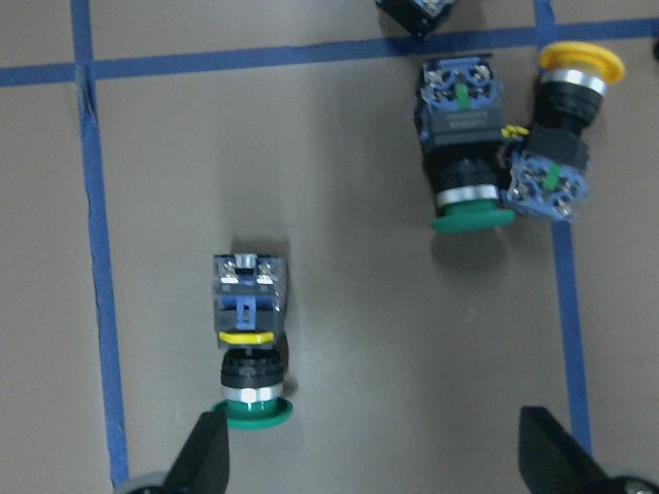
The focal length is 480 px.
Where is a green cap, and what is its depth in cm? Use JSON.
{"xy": [470, 215], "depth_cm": 22.4}
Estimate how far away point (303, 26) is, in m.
0.245
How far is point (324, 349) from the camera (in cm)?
24.7
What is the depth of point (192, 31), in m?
0.246
